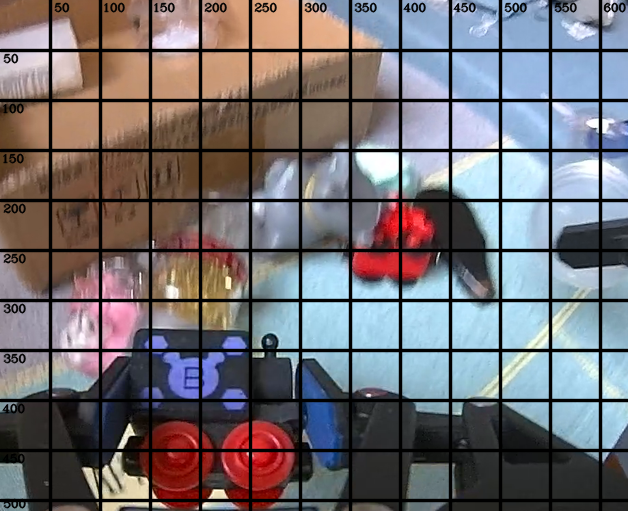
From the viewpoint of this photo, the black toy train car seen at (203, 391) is 121 mm away.
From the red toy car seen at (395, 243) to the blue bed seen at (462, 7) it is 806 mm.
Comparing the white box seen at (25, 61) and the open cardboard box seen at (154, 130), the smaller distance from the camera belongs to the open cardboard box.
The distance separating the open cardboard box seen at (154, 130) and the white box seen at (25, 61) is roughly 168 mm.
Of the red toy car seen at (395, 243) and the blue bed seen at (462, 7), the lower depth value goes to the red toy car.
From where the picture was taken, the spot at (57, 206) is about 211 mm away.
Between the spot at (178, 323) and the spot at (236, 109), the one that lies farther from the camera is the spot at (236, 109).
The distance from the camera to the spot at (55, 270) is 235 mm.
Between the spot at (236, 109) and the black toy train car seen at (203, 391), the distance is 172 mm.
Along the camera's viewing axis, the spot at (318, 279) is 279 mm out.
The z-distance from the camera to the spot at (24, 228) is 205 mm.
